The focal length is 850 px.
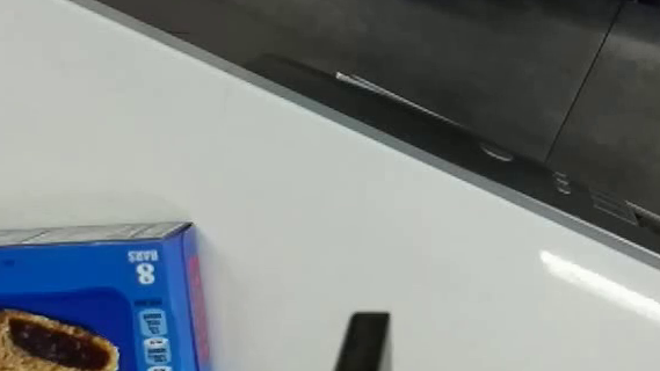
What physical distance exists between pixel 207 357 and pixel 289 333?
0.129 feet

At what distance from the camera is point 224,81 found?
389 mm

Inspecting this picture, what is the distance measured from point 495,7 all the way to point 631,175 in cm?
28.9

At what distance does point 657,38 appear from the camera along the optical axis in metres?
1.086

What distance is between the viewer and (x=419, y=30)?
44.54 inches

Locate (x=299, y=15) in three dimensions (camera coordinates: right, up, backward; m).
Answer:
(-0.036, 0.220, -1.152)

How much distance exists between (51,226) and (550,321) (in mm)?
234

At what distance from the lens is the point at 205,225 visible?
1.317ft

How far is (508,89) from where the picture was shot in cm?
112.5

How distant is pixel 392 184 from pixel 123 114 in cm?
12.2

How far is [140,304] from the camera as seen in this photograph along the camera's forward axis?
1.222 feet

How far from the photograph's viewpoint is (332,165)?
1.274ft

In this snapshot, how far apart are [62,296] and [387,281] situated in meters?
0.139

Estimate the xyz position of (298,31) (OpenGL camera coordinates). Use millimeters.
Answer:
(-38, 200, -1155)

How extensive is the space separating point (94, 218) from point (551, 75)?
82.7cm

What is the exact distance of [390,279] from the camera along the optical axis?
15.53 inches

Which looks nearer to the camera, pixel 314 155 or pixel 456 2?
pixel 314 155

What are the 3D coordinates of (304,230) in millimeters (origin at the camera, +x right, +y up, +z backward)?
(-11, -21, -396)

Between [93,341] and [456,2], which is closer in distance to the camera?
[93,341]

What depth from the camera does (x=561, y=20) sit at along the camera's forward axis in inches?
43.38
